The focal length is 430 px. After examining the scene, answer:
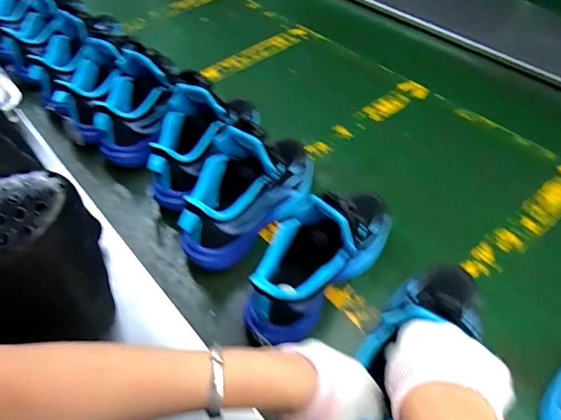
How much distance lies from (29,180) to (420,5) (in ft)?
4.45

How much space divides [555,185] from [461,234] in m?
0.15

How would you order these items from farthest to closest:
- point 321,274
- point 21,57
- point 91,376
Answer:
point 21,57, point 321,274, point 91,376

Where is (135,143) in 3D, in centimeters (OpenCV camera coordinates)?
(-23.1, -10.5, 66.9)

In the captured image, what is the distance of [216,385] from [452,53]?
937 mm

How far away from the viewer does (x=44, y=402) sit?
26.4 cm

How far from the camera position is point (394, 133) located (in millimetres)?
746

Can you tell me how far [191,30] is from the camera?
1056 millimetres

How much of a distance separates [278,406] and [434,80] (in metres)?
0.97

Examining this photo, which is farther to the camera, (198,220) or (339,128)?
(339,128)

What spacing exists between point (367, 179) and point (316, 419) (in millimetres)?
480

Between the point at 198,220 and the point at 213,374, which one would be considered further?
the point at 198,220

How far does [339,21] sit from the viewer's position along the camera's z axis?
3.973 feet

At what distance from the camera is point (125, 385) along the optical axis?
0.28 metres

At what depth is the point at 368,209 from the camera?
56.4 centimetres

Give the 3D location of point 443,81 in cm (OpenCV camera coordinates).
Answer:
(38.1, -30.4, 107.1)

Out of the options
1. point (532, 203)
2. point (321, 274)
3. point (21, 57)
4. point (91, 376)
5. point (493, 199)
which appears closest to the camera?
point (91, 376)

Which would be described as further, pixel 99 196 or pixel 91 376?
pixel 99 196

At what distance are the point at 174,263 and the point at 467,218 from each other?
1.661 ft

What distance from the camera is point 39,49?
824 mm

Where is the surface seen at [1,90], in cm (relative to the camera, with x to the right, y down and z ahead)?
(-47.5, -20.4, 70.1)

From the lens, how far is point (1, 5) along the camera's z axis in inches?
35.53

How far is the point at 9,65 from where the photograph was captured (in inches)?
32.31
